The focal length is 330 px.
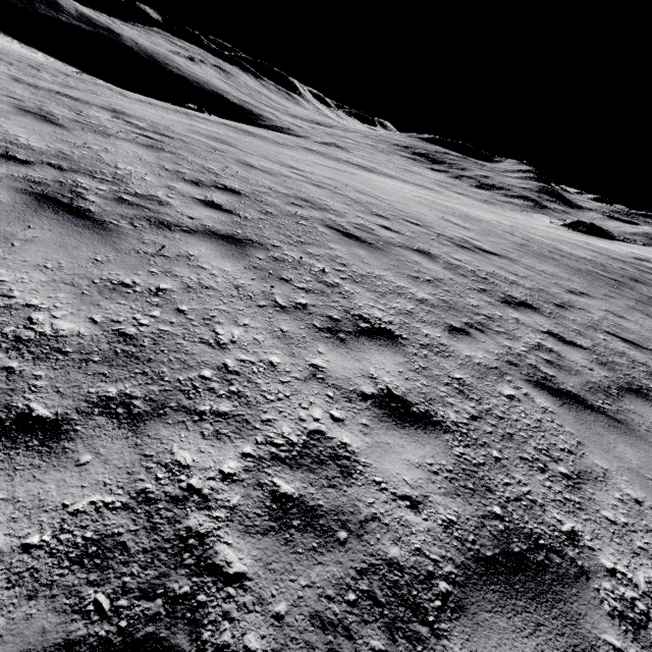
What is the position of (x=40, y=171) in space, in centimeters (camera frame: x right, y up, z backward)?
(-340, 184, -388)

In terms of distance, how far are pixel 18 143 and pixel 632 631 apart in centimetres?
751

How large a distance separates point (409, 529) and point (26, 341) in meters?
2.51

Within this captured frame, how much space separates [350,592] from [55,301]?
2.61m

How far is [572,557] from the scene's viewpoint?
2.01 m

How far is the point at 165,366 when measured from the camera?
7.14 ft

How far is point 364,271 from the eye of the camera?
4801 mm

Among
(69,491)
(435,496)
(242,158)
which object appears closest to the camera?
(69,491)

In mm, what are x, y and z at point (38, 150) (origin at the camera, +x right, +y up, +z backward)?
(-3866, 2361, -4379)

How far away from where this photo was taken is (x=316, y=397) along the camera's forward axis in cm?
240

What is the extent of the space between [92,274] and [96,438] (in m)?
1.64

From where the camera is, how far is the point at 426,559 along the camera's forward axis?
5.62 feet

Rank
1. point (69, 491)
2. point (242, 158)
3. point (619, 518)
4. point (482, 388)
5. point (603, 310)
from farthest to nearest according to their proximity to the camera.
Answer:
point (242, 158) > point (603, 310) > point (482, 388) > point (619, 518) > point (69, 491)

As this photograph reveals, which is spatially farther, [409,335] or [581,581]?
[409,335]

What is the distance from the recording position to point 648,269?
19.6 m

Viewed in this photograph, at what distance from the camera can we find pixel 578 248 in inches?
740

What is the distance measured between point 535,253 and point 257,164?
10118 millimetres

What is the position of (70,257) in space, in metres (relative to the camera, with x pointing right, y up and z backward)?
(-2.18, 0.59, -2.79)

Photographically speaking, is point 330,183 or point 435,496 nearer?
point 435,496

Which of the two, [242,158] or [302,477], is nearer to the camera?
[302,477]

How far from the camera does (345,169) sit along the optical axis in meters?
40.3

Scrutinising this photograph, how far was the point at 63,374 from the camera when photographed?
1885 mm

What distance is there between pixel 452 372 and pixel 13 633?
128 inches
